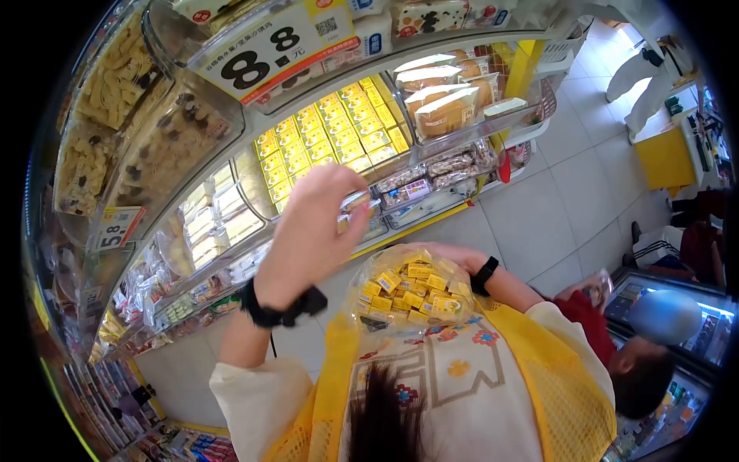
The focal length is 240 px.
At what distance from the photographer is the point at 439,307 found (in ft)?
0.928

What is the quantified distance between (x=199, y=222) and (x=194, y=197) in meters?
0.054

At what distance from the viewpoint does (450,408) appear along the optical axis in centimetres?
17.1

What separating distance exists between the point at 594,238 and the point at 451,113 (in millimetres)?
1830

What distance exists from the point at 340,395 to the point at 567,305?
0.655 meters

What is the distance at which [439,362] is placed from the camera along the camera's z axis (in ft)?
0.729

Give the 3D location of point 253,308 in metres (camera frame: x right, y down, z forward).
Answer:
(-0.137, 0.070, 0.217)

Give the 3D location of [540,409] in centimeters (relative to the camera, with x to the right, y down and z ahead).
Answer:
(14.8, 15.7, 14.1)

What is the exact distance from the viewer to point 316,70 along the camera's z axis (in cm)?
13.6

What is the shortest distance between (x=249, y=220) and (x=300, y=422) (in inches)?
12.22

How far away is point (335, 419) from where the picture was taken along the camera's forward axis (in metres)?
0.183

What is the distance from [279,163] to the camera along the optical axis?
0.344 metres

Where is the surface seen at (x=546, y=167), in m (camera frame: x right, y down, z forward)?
(1.078, -0.491, 1.224)

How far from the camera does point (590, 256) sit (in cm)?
126.7

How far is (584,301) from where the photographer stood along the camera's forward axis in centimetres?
53.1

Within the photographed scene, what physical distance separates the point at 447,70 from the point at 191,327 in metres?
1.468

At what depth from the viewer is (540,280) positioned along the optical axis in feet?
4.376
